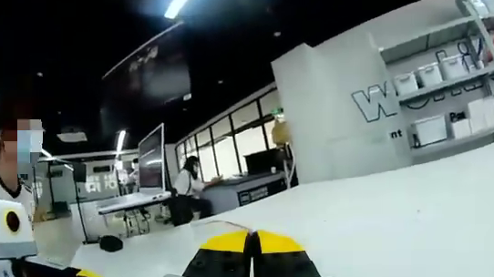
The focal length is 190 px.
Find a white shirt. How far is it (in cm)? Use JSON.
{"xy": [188, 186], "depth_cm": 261.0}
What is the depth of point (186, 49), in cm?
62.0
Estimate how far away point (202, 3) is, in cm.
177.8
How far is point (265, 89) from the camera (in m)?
4.132
